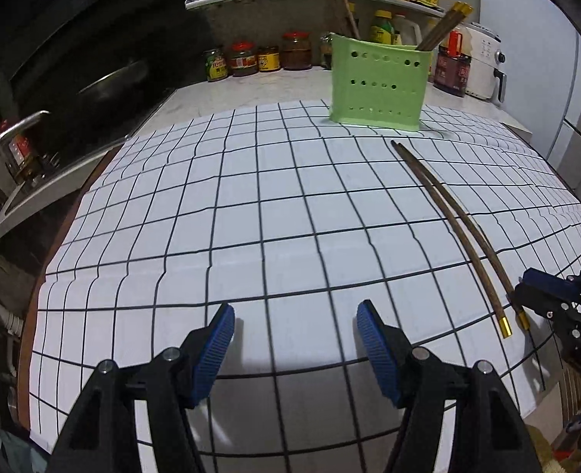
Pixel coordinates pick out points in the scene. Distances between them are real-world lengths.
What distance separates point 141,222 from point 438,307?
263 millimetres

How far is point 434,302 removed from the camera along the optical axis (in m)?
0.14

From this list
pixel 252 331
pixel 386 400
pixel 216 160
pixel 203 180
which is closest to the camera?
pixel 386 400

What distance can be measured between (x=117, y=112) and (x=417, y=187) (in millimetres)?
697

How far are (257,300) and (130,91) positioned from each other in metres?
0.66

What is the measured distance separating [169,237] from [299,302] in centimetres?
12.5

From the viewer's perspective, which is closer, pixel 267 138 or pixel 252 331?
pixel 252 331

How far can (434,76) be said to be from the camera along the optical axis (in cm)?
53.9

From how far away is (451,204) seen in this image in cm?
19.2

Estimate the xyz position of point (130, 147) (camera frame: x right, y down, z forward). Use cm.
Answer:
(-29.2, -16.6, 34.0)

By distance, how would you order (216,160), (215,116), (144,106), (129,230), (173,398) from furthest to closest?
(144,106) → (215,116) → (216,160) → (129,230) → (173,398)

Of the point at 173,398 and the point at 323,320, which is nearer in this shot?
the point at 173,398

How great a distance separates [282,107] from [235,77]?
0.41m

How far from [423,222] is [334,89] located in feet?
0.74

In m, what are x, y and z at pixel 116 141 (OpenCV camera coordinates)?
(-0.367, -0.207, 0.375)

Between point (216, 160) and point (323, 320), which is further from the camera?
point (216, 160)

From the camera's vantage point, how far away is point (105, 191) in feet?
0.82

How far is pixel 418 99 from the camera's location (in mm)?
261

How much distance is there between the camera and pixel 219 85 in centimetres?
56.2

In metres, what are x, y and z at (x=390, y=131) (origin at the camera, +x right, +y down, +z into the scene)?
(0.140, -0.149, 0.292)

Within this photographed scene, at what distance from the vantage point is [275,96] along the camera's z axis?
425 mm

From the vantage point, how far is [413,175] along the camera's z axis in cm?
22.4

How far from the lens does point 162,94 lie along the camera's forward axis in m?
0.58
